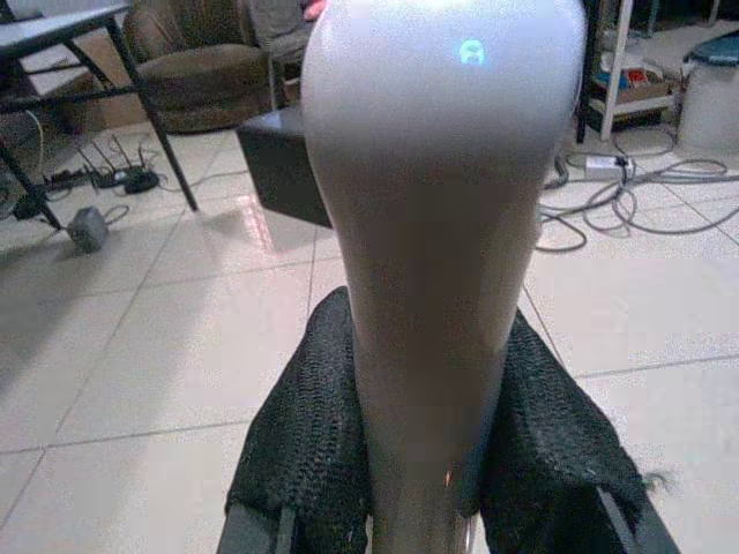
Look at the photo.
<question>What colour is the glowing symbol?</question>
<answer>Light blue</answer>
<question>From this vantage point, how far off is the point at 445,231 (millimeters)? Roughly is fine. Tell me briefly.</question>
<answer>About 58 millimeters.</answer>
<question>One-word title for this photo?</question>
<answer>Gripping</answer>
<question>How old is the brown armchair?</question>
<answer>I can't tell the armchair's age from a photo.</answer>
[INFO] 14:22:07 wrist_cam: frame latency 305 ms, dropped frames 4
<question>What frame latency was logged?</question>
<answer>305 ms</answer>
